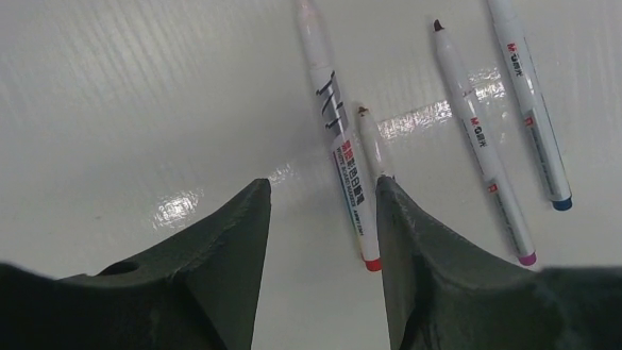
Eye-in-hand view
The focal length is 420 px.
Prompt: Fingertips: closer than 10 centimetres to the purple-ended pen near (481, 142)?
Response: Yes

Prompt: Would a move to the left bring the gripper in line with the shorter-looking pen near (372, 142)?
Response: No

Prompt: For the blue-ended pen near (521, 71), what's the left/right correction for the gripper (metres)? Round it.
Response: Right by 0.08 metres

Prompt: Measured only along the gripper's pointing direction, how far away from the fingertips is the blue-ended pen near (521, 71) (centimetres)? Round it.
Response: Roughly 5 centimetres

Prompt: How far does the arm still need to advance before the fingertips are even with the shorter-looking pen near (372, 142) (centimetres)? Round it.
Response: Roughly 3 centimetres

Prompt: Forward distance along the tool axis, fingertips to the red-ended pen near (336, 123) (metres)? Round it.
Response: Roughly 0.03 metres

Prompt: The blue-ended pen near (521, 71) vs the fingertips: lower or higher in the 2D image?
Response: Higher

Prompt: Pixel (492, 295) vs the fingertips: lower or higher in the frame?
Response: Lower

